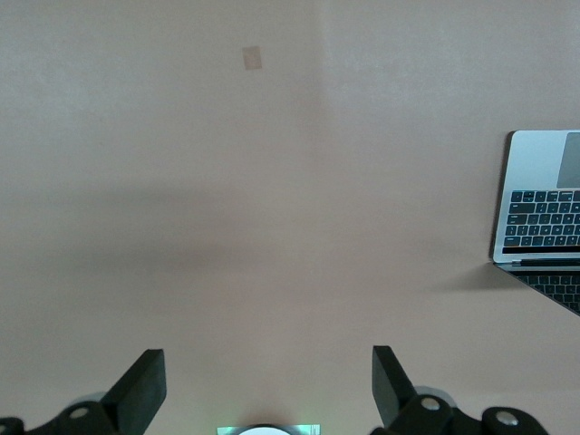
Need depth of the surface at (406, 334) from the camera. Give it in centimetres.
60.6
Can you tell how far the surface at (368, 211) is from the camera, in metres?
0.546
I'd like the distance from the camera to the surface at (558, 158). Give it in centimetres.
52.5
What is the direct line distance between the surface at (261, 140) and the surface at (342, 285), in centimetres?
26.4
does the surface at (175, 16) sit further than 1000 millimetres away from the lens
no
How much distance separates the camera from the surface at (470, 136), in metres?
0.519
